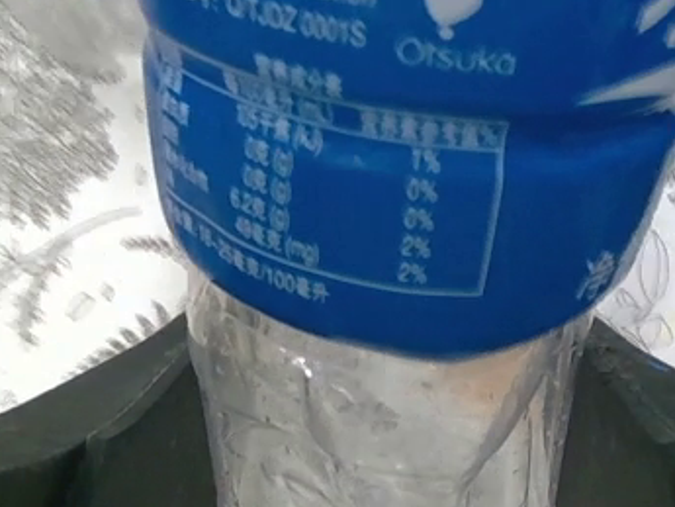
From where the picture was taken, the surface at [163, 466] is about 3.6 in away.
From where the picture was taken, the surface at [327, 417] is about 3.5 in away.
From where the picture was taken, the surface at [212, 161] is about 2.8 in away.
From where the picture was taken, the surface at [165, 151] is about 3.0 in away.
